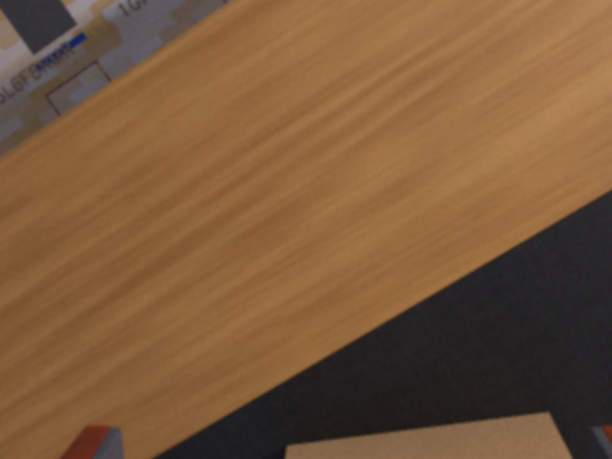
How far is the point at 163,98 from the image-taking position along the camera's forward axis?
0.997ft

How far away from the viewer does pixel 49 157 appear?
31.2 cm

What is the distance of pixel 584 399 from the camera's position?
324 millimetres

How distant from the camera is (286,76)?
29.9 cm

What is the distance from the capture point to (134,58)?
3.200 feet

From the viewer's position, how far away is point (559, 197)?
0.304m

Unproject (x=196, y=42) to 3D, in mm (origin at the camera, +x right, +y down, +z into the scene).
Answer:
(-41, -70, 298)

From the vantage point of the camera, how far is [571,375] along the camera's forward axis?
12.65 inches

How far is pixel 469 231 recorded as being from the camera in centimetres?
31.0

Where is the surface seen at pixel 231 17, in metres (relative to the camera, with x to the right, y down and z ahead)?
(-0.027, -0.079, 0.295)

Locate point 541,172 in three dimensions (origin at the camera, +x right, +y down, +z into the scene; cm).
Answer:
(9.3, -2.3, 30.2)

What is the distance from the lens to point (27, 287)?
1.071ft
